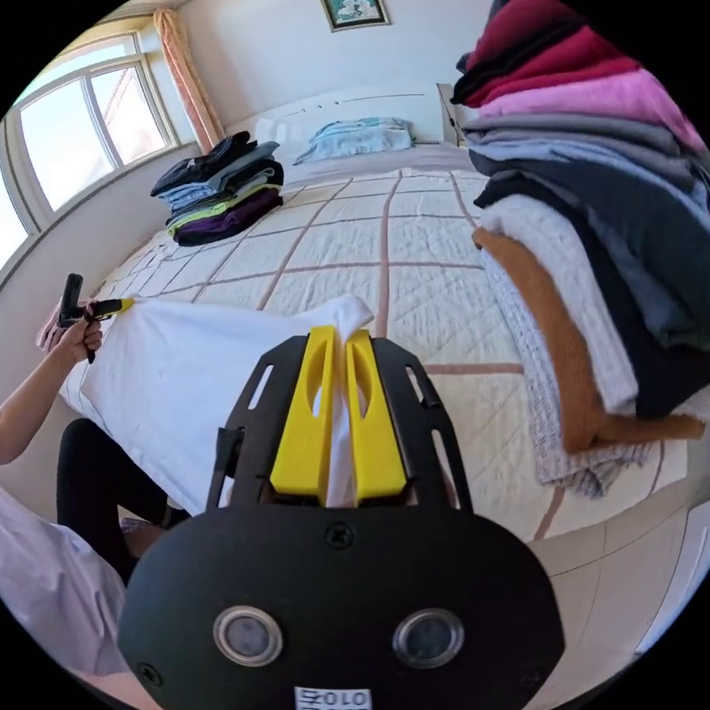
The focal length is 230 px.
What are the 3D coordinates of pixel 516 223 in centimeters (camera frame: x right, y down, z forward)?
(15.5, -12.5, 17.5)

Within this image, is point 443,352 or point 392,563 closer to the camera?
point 392,563

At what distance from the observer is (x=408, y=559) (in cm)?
4.0

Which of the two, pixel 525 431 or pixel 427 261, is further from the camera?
pixel 427 261

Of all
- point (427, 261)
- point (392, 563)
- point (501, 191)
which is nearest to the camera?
point (392, 563)

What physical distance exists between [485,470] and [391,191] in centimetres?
66.2

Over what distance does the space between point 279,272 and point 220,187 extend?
383mm

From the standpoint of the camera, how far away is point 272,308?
1.013ft

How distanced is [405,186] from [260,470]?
2.391 ft

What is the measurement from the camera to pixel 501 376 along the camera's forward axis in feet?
0.645

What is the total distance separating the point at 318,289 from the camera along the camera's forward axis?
0.318 metres

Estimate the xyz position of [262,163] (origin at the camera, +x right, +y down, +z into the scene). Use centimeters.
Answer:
(-27.3, -58.5, 54.6)

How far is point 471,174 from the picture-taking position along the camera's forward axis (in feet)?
1.959

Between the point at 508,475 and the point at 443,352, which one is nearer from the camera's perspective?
the point at 508,475

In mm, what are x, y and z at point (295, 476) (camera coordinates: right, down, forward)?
(-17, 34, 60)

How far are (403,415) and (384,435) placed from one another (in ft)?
0.034

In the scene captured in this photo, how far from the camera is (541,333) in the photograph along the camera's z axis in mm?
170

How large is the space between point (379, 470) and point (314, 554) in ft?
0.097

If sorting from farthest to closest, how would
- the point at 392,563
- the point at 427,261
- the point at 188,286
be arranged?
the point at 188,286 > the point at 427,261 > the point at 392,563

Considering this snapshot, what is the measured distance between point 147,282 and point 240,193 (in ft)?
1.237

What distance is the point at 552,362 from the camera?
0.491 ft

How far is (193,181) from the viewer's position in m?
0.431

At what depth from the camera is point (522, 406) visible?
17.7 centimetres
